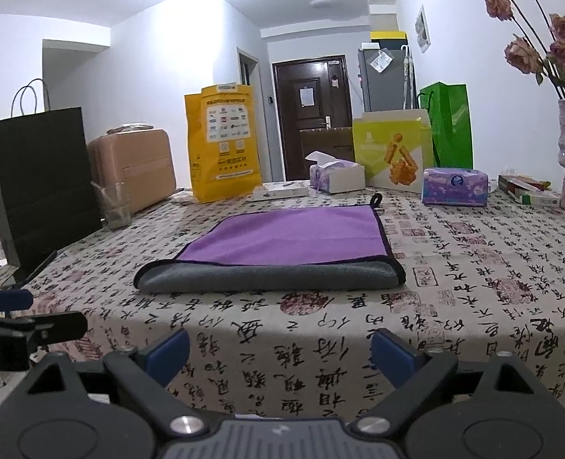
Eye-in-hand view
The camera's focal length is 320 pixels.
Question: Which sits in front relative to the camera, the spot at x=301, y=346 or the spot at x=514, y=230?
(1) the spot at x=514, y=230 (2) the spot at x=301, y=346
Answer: 2

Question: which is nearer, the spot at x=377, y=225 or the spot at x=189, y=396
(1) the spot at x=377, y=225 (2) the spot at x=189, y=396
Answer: 2

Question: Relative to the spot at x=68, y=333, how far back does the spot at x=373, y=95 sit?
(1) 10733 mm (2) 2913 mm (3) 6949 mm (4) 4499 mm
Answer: 2

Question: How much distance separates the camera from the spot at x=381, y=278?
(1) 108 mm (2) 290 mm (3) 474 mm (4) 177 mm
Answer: 2

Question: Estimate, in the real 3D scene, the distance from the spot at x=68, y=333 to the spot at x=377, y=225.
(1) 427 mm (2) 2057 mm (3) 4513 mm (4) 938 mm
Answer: 1

